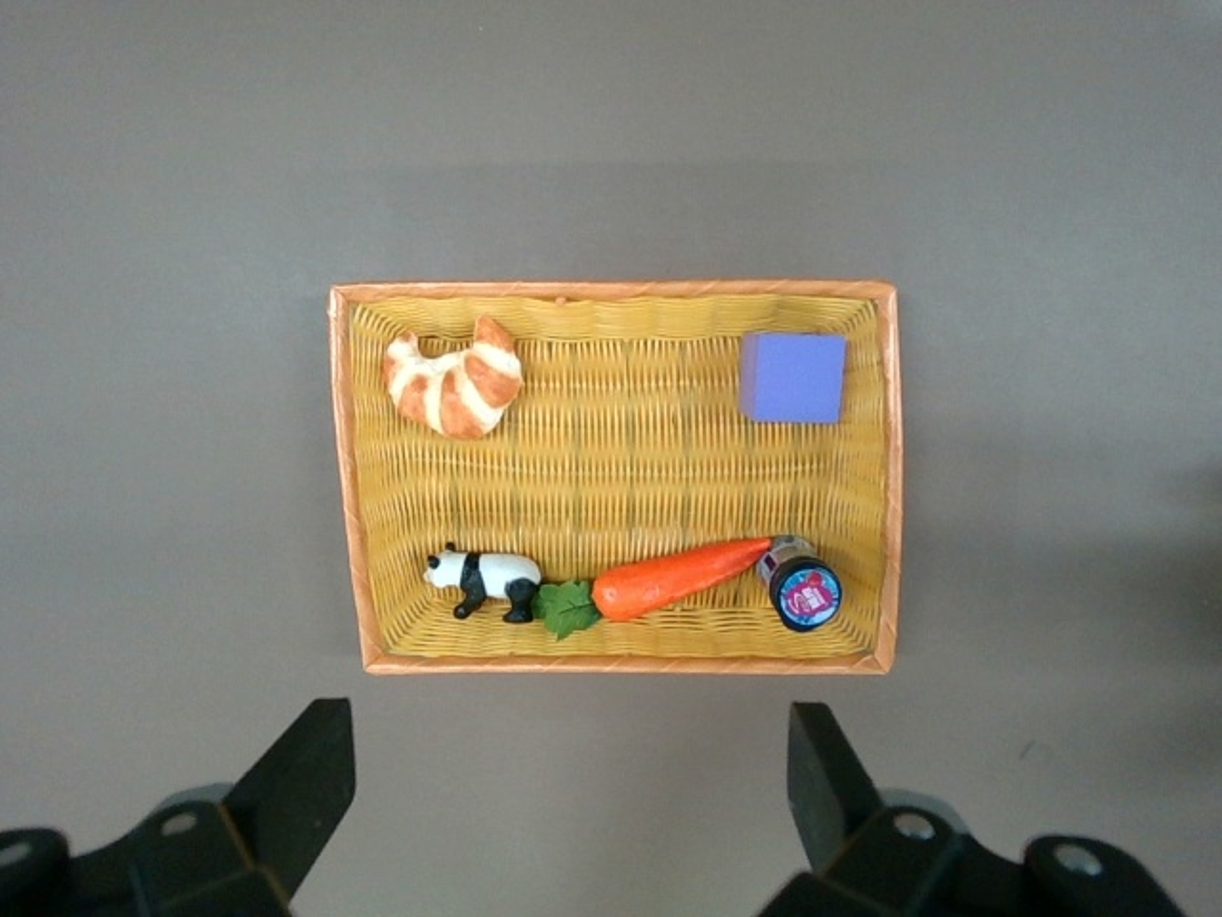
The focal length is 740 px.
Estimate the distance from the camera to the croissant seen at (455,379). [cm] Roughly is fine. 53
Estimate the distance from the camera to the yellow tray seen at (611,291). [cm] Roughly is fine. 51
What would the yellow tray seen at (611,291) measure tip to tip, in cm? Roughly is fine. 40
